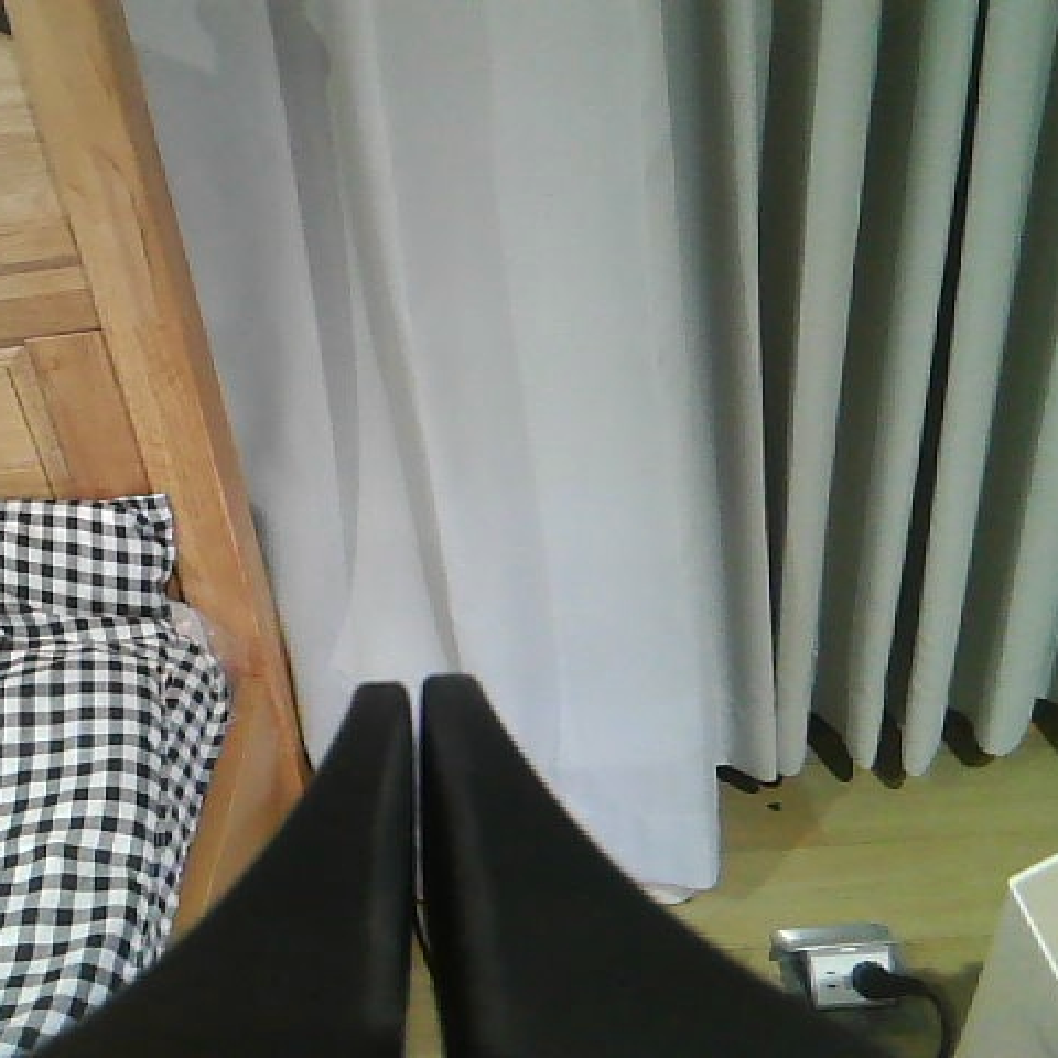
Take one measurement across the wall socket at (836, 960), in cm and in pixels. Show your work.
Real span ≈ 8.5 cm
Opposite edges: (834, 927), (839, 1006)
Span in pixels = √((839 - 834)² + (1006 - 927)²) = 79 px
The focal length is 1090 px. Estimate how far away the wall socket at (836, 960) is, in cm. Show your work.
Depth = focal length × real span / span in pixels = 1090 × 8.5 / 79 = 117.3 cm
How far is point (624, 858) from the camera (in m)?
1.137
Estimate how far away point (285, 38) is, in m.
0.882
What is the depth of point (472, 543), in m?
0.972
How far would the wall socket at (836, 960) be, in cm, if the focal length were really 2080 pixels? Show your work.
Depth = focal length × real span / span in pixels = 2080 × 8.5 / 79 = 223.8 cm
